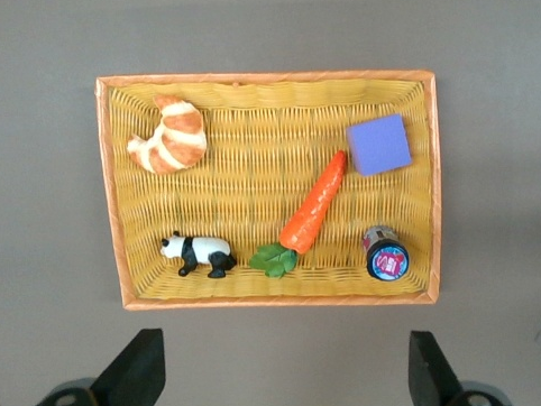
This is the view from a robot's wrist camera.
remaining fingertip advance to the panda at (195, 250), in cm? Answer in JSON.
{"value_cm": 38.8}
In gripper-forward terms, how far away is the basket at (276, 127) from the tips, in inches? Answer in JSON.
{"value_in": 16.3}
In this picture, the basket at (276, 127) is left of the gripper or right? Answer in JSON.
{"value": "left"}
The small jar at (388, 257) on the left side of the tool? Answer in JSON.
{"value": false}
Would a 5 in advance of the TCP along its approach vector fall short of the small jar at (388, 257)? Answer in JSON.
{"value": true}
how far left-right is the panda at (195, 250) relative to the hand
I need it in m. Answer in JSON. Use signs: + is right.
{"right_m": -0.140}
